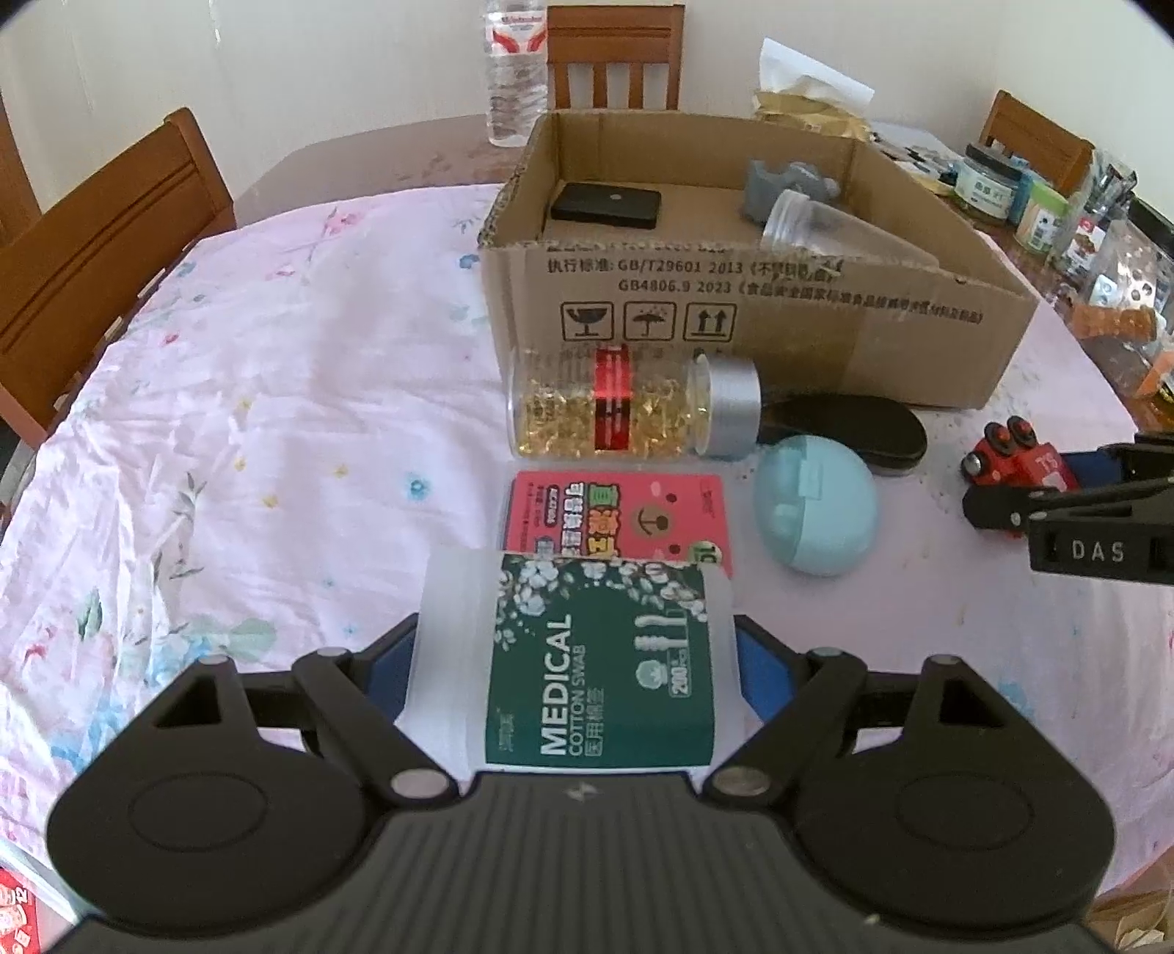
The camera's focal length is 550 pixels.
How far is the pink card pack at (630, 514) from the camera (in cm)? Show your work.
Actual span: about 7.7 cm
Edge pixels: (509, 508), (727, 520)
Span in pixels = sqrt((727 - 509)^2 + (520 - 508)^2) = 218 px
Distance = focal length * actual span / span in pixels = 550 * 7.7 / 218 = 19.4 cm
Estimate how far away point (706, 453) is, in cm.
20.0
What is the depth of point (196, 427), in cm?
23.2
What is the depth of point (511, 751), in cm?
11.3
